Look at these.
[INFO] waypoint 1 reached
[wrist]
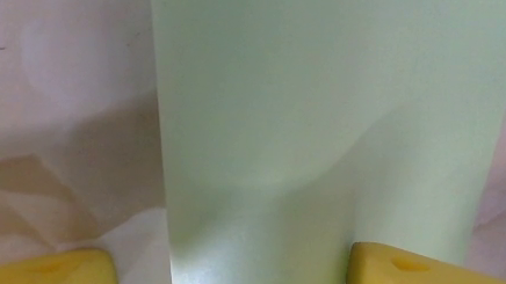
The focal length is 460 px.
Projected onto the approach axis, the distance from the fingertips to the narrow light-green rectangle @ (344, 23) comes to 1.0 cm.
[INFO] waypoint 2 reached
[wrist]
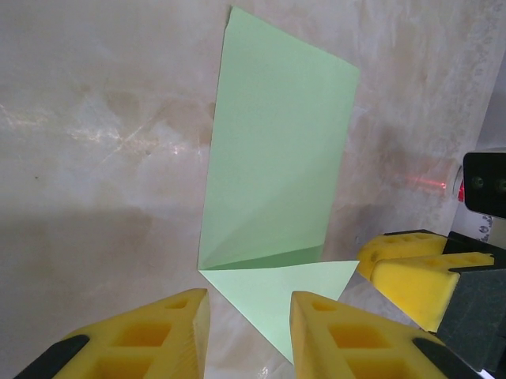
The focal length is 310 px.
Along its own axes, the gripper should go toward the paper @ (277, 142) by 1.2 cm to the right and 3.0 cm up.
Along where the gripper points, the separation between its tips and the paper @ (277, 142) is 6.9 cm.
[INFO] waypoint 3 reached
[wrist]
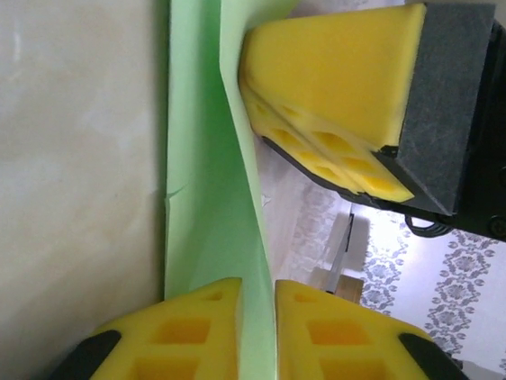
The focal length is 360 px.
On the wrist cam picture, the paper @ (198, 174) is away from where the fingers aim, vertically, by 3.3 cm up.
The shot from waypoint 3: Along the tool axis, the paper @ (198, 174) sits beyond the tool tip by 0.6 cm.
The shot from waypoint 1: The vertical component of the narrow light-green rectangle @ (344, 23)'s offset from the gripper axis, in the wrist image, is 4.8 cm up.
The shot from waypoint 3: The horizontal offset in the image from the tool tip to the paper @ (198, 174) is 1.4 cm to the left.
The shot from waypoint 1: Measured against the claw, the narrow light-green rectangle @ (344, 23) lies right.
